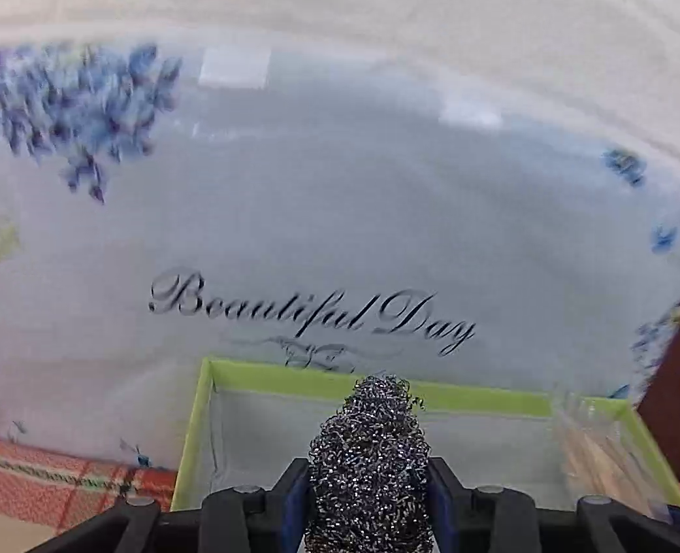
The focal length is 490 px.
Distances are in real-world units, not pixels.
The direct distance between pixel <12, 470> and pixel <540, 341> works out to 352mm.
In this photo, of pixel <481, 20> and pixel <540, 341>, the more distant one is pixel <540, 341>.
The scene depth at pixel <291, 181> is 218mm.
Depth-wise, pixel <471, 435> exceeds pixel <309, 277> by 46mm.
The distance between the camera and pixel <358, 245> comes out to 234mm.
Pixel <309, 277> and pixel <291, 181> are 49mm apart.
